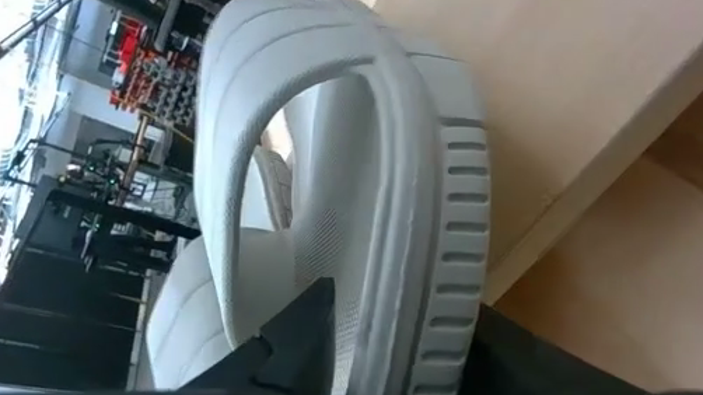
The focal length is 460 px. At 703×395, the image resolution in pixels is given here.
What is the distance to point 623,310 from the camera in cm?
14.7

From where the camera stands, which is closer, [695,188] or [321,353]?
[321,353]

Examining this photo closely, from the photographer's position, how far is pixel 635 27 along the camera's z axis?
0.125 meters

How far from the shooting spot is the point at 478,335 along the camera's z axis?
7.6 cm

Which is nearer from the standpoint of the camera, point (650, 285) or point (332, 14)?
point (332, 14)

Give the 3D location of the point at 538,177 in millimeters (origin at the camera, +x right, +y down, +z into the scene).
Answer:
(55, -6, 136)

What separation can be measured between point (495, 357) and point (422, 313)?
0.013 meters

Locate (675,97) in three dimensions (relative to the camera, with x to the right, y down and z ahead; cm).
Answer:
(8.0, -2.5, 11.5)

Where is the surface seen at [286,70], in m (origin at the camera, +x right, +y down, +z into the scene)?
(-0.014, -0.027, 0.097)

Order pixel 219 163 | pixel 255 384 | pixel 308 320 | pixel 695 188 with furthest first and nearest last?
pixel 695 188, pixel 219 163, pixel 308 320, pixel 255 384

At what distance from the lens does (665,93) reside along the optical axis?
0.114m

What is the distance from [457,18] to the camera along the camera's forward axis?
199mm

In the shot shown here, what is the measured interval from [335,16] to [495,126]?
2.96 inches

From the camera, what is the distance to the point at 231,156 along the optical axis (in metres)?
0.101

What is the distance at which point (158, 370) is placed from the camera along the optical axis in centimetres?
20.0

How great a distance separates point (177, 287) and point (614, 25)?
0.187 meters

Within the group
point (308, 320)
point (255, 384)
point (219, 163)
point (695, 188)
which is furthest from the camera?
point (695, 188)

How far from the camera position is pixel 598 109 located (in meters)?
0.127

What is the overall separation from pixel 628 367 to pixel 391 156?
116mm

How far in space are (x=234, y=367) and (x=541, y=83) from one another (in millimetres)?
129

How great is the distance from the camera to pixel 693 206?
140 millimetres

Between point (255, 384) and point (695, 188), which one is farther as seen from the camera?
point (695, 188)
